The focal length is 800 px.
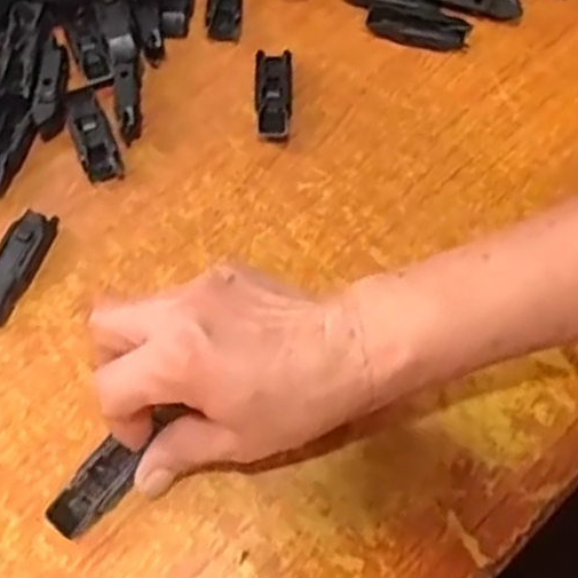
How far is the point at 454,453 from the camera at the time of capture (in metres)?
0.406

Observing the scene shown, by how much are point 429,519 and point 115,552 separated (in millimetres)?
146

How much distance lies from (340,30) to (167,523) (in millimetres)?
320

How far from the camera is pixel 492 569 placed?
1.266ft

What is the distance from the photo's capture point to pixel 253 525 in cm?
39.4

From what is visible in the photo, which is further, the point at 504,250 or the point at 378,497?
the point at 378,497

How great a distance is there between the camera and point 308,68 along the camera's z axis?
1.652 feet

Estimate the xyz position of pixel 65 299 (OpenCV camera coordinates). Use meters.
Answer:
(-0.121, 0.004, 0.441)

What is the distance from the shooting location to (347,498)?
398 mm

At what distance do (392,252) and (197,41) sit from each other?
0.629 ft

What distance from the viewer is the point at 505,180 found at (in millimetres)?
471

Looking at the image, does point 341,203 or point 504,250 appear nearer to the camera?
point 504,250

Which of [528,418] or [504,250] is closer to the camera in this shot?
[504,250]

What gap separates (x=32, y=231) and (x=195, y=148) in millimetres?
106

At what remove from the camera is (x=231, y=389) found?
1.112 feet

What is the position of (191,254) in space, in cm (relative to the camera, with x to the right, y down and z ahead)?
(-5.4, -2.1, 45.2)

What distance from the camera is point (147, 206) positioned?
0.462 m

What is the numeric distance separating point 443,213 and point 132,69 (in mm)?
206

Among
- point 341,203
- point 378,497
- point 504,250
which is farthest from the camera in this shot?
point 341,203

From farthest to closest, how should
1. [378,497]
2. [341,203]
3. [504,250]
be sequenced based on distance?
[341,203], [378,497], [504,250]

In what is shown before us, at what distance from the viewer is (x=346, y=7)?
0.524 meters

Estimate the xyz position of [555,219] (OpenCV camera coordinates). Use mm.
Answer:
(116, -31, 347)

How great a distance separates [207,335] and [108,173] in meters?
0.170
